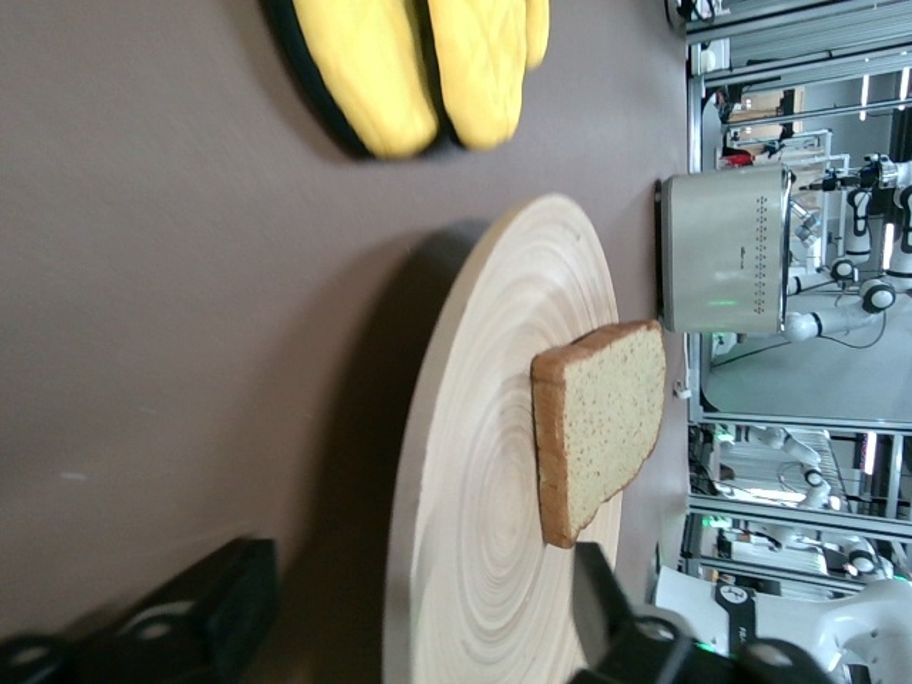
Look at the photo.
How far off is the bread seen at (596, 385) from the hand's fingertips, in meters? Reply in plain English.
Answer:
The distance separating the bread seen at (596, 385) from the fingertips is 0.163 meters.
